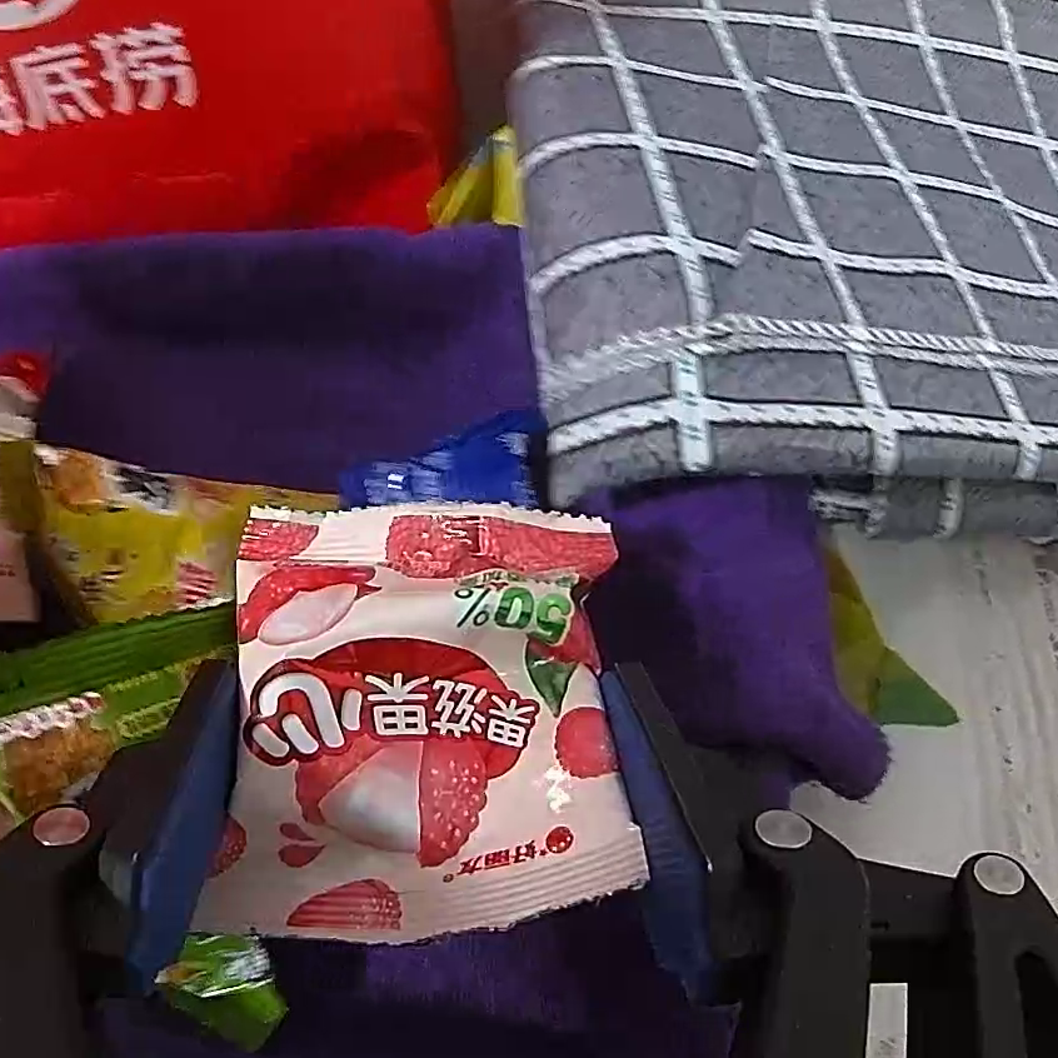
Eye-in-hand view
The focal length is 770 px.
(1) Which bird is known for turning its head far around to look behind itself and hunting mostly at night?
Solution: An owl
(2) To pick up the white lychee-printed snack packet @ (427, 732), how wide is it across? I need it in cm. A rough figure will do.
Solution: 5
(3) What distance separates the white lychee-printed snack packet @ (427, 732) from the camera? I need it in cm. A rough figure will do.
Solution: 10
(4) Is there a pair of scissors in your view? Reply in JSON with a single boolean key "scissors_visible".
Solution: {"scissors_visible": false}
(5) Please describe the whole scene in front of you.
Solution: My gripper's jaws are on either side of a pale pink packet printed with red-skinned fruit, above some purple fabric. Other colourful packets lie to the left, with a bright red item bearing white Chinese characters behind them. A folded grey cloth with white grid lines is at the upper right, and a pale surface shows at the right.
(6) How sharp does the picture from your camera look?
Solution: It is somewhat soft, with blurring on some of the items in the background.
